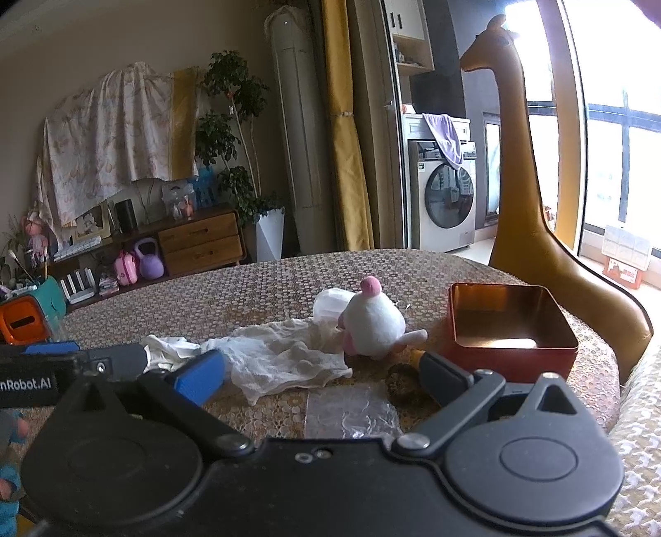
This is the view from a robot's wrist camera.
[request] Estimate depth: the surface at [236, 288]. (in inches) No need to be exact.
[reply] The camera is 30 in from the surface at [236, 288].
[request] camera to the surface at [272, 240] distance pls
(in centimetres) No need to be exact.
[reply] About 207 cm.
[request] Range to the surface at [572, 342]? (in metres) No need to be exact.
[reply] The depth is 0.32 m.
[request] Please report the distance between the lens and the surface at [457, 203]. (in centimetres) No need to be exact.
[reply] Its depth is about 210 cm.
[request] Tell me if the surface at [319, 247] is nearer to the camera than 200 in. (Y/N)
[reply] Y
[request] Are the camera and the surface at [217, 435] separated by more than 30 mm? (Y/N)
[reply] Y
